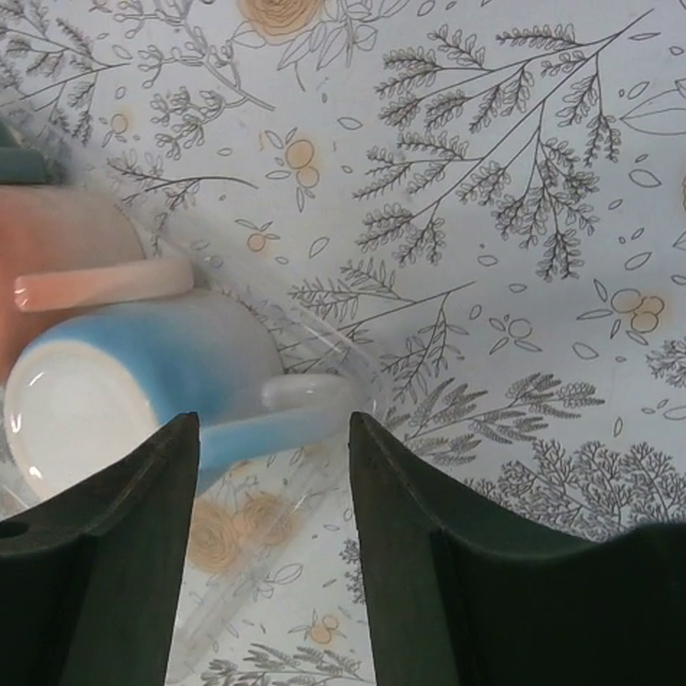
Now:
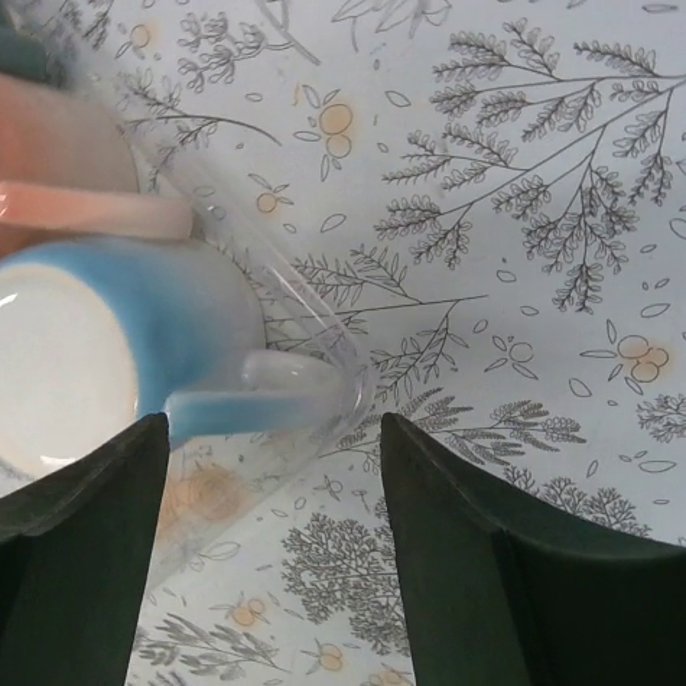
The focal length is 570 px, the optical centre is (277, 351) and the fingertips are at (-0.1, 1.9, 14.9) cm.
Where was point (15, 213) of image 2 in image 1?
[34, 301]
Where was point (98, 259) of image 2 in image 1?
[109, 325]
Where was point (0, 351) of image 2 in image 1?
[42, 421]
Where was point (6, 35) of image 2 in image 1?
[6, 153]
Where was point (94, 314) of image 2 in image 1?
[113, 373]
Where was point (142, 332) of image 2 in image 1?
[156, 382]
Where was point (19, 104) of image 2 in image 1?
[24, 208]
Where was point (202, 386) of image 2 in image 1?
[222, 419]
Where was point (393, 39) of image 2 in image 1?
[333, 72]
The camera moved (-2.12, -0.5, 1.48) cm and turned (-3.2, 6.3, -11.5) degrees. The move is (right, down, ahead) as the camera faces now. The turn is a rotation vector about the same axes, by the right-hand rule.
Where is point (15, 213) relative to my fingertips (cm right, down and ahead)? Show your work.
Match in image 1: (34, 301)
Lens distortion: small
Without the rotation = (34, 301) rotated by (3.2, -6.3, 11.5) degrees = (-27, 208)
Parallax in x = -27 - 15 = -42 px
Pixels from centre = -27 - 277 = -304 px
Depth = (focal length * move right - pixels from centre * move ahead) / parallax = (570 * (-2.12) - (-304) * 1.48) / (-42) = (-1208.4 - (-449.92)) / (-42) = -758.48 / (-42) = 18.1 cm
Right of the camera = (x - centre x) * depth / focal length = (15 - 277) * 18.1 / 570 = -8.3 cm
Down from the camera = (y - centre y) * depth / focal length = (213 - 351) * 18.1 / 570 = -4.4 cm
Offset = (right, down, depth) - fingertips = (-8.3, -4.4, 18.1) - (-0.1, 1.9, 14.9) = (-8.2, -6.3, 3.2) cm
Between the fingers? no
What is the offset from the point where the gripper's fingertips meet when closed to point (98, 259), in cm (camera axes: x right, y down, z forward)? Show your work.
Match in image 1: (109, 325)
Lens distortion: small
Without the rotation = (109, 325) rotated by (3.2, -6.3, 11.5) degrees = (50, 251)
Parallax in x = 50 - 98 = -48 px
Pixels from centre = 50 - 277 = -227 px
Depth = (focal length * move right - pixels from centre * move ahead) / parallax = (570 * (-2.12) - (-227) * 1.48) / (-48) = (-1208.4 - (-335.96)) / (-48) = -872.44 / (-48) = 18.2 cm
Right of the camera = (x - centre x) * depth / focal length = (98 - 277) * 18.2 / 570 = -5.7 cm
Down from the camera = (y - centre y) * depth / focal length = (259 - 351) * 18.2 / 570 = -2.9 cm
Offset = (right, down, depth) - fingertips = (-5.7, -2.9, 18.2) - (-0.1, 1.9, 14.9) = (-5.6, -4.8, 3.3) cm
Between the fingers? no
